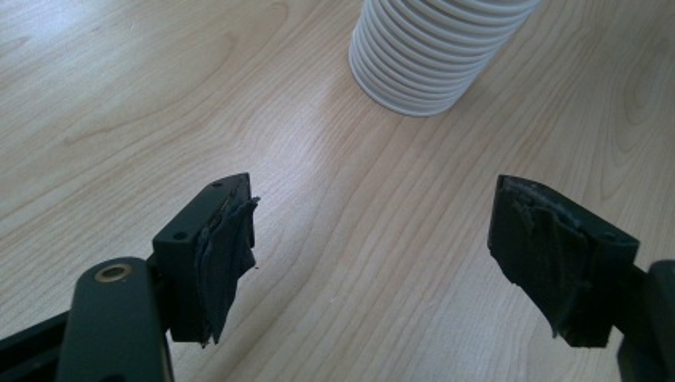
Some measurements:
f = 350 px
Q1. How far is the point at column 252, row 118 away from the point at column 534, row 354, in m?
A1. 0.172

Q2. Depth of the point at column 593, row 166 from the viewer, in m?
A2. 0.211

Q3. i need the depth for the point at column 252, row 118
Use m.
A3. 0.172

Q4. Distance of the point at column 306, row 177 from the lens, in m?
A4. 0.166

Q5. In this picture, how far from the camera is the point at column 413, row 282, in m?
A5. 0.156

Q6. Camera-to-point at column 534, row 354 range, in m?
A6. 0.156

